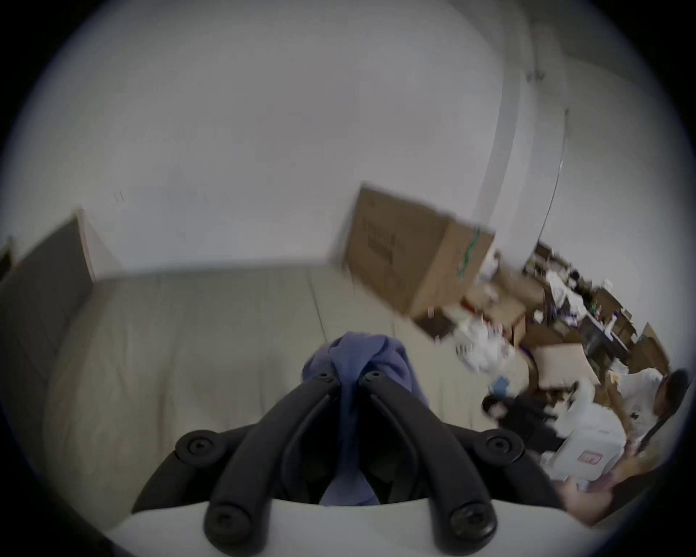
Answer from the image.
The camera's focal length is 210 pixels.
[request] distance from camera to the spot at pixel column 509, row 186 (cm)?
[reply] 149.3
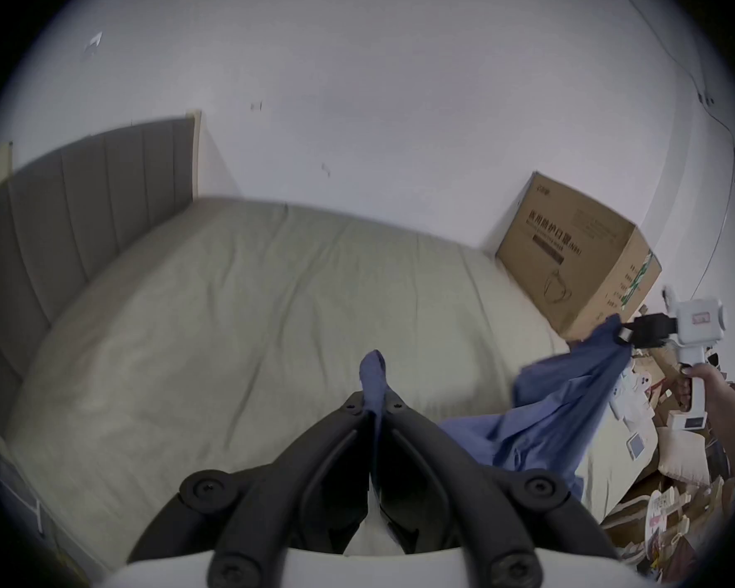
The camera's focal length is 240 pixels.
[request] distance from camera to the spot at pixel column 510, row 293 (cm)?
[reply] 80.1
